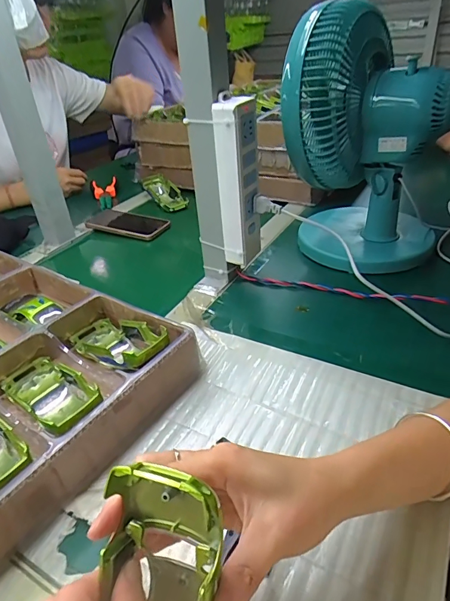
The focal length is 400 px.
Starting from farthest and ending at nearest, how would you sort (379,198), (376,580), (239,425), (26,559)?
(379,198) → (239,425) → (26,559) → (376,580)

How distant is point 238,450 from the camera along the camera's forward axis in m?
0.22

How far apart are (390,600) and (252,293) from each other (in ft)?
1.25

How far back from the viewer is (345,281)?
0.59 meters

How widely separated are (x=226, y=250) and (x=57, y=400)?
0.893ft

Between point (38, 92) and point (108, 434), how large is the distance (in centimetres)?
94.2

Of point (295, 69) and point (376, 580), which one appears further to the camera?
point (295, 69)

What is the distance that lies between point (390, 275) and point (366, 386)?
228 millimetres

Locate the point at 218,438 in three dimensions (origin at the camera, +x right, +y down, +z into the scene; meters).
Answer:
(-0.006, 0.122, 0.356)

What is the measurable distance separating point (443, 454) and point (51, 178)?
66.4 cm

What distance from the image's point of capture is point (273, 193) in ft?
2.75

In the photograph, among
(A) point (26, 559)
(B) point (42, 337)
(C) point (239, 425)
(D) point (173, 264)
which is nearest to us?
(A) point (26, 559)

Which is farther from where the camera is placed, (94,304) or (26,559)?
(94,304)

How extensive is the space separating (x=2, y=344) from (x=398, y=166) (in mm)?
555

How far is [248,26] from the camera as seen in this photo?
84.64 inches

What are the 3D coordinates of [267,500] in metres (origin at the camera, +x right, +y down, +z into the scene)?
(0.021, 0.102, 0.205)

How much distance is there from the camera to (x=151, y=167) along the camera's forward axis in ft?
3.13

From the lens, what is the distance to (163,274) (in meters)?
1.19

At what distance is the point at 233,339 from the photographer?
0.47m

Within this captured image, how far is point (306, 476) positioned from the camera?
0.723 ft

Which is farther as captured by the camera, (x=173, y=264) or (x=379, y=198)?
(x=173, y=264)

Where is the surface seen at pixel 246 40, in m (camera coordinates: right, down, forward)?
(0.122, -1.494, 2.306)

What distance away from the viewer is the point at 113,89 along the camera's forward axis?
2.854 ft
